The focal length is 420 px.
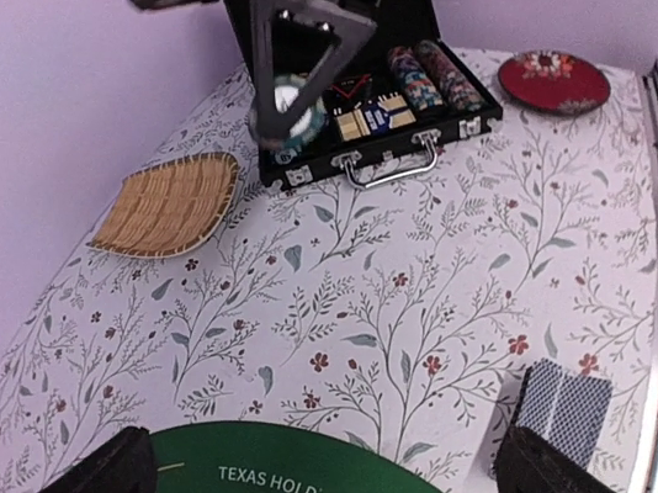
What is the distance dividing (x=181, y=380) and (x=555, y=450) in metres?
0.364

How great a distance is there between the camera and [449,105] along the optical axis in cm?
47.1

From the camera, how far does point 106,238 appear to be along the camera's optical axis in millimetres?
490

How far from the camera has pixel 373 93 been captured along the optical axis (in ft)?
1.812

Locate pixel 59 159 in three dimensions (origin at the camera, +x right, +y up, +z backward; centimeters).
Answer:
(-37.7, 12.1, -49.8)

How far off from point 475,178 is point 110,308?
0.447 metres

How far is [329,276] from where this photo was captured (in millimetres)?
405

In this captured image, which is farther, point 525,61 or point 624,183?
point 525,61

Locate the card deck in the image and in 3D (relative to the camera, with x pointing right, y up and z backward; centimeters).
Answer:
(563, 412), at (16.4, -11.6, -24.7)

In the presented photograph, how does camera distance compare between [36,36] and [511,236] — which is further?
[36,36]

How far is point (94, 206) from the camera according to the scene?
1.853 feet

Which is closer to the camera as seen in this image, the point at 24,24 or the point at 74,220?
the point at 24,24

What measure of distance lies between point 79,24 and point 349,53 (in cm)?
49.2

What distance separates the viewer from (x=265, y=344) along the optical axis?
37.6cm

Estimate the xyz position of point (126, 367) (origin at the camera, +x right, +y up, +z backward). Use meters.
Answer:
(-0.215, -0.129, -0.398)

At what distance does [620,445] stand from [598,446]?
0.063 ft

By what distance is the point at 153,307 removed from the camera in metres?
0.438

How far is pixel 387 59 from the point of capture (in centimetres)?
56.7
